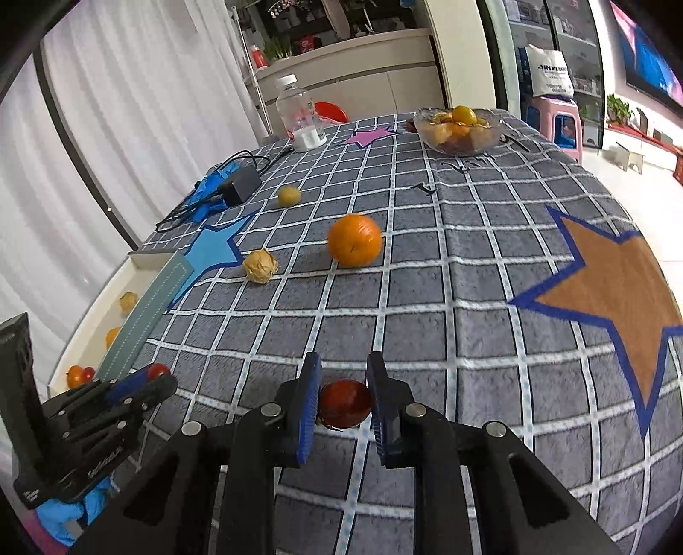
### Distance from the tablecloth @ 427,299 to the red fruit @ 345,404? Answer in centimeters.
8.9 centimeters

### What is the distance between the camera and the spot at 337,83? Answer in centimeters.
114.6 centimeters

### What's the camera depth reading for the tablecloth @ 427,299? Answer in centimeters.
16.1 centimeters

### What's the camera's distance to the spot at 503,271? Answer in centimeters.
15.6 centimeters

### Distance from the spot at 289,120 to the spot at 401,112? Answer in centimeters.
116.1 centimeters

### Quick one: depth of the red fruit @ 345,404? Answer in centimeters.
10.1 centimeters

